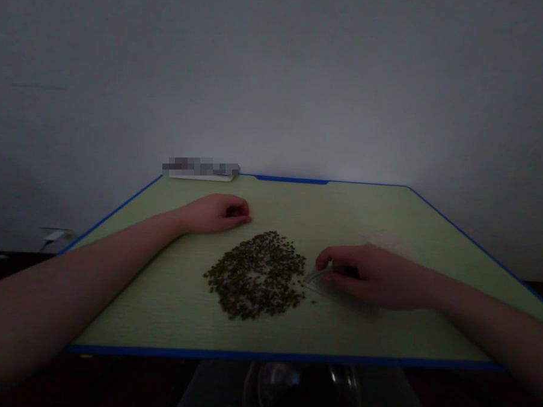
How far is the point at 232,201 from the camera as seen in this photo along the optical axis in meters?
0.313

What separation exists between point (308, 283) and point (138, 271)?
20.9cm

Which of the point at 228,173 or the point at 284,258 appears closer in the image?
the point at 284,258

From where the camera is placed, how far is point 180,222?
26.3 centimetres

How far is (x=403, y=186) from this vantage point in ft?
1.655

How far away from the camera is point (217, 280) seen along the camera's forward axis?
0.775ft

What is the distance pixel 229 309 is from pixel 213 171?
0.379m

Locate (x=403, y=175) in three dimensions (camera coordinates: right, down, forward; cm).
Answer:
(34.2, -9.8, 49.2)

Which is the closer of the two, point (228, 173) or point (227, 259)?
point (227, 259)

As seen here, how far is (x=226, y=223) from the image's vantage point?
12.10 inches

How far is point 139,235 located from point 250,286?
0.513 ft

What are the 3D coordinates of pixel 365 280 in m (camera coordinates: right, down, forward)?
(0.101, 0.110, 0.201)

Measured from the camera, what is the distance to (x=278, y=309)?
0.210 meters

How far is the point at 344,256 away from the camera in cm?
21.6

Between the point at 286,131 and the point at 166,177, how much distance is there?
33.0 centimetres

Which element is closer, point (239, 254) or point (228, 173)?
point (239, 254)

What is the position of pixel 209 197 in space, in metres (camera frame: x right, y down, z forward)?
(-0.101, -0.014, 0.312)

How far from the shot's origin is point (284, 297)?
0.222 meters

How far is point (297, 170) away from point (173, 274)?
407mm

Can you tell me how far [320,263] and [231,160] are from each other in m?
0.403

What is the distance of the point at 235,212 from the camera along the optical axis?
344 millimetres
